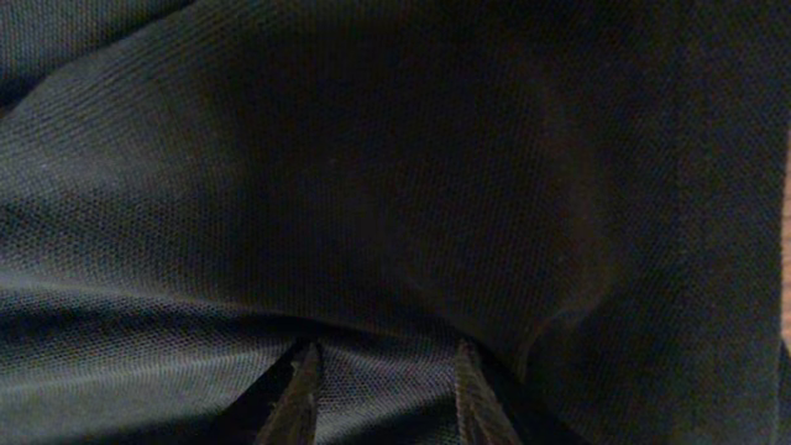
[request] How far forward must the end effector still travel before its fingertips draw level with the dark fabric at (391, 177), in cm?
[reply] roughly 1.6 cm
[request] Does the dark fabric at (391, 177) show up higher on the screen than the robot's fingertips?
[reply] yep
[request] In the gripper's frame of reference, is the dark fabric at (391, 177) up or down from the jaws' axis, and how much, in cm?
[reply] 4.2 cm up
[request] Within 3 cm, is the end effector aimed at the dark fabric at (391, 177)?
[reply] nope
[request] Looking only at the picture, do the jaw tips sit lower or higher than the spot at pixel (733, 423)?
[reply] higher
